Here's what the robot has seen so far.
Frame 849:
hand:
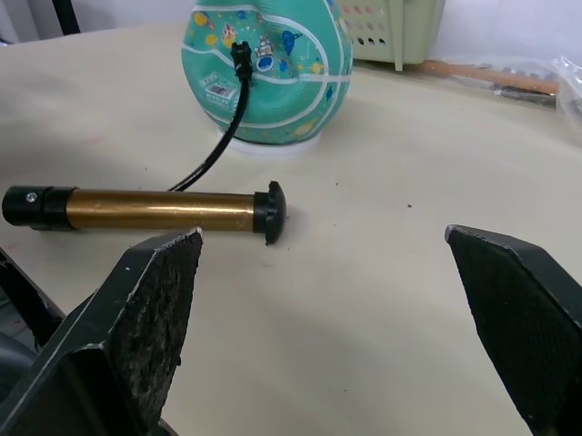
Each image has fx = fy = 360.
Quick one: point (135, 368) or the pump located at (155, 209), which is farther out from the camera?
The pump located at (155, 209).
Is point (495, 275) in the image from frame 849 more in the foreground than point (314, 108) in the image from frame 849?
Yes.
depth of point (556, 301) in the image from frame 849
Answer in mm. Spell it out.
Sixty-one millimetres.
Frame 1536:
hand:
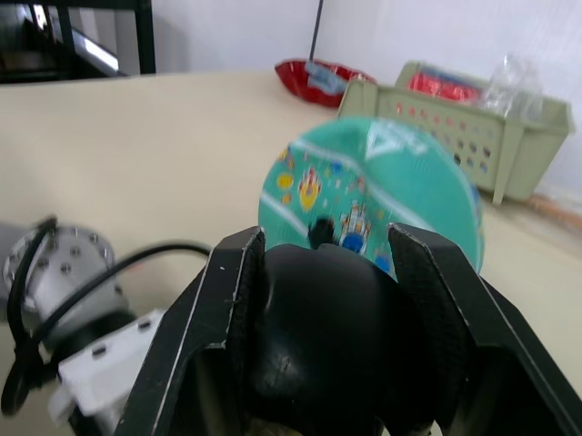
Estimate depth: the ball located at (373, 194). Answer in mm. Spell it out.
Two hundred thirty-nine millimetres.
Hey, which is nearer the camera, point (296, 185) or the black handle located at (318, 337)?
The black handle located at (318, 337).
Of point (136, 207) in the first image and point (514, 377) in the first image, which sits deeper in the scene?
Point (136, 207) in the first image.
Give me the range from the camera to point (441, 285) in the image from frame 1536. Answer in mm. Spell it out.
Sixty-four millimetres.
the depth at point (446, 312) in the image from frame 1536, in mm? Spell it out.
Sixty-two millimetres.
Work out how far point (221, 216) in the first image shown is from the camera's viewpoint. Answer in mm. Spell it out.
Two hundred fifty millimetres.
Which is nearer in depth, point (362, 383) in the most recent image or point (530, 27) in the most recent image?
Point (362, 383) in the most recent image.
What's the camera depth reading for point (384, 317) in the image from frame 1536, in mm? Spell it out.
Seventy-one millimetres.
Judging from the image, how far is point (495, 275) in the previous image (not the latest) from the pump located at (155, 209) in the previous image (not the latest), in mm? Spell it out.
Two hundred twenty-two millimetres.
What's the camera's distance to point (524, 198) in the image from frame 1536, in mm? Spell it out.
Four hundred seventy-two millimetres.
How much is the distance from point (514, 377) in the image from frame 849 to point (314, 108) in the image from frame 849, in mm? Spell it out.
Two hundred seventy-seven millimetres.
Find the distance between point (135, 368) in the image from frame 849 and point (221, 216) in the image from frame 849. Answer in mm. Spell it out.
One hundred ninety-two millimetres.
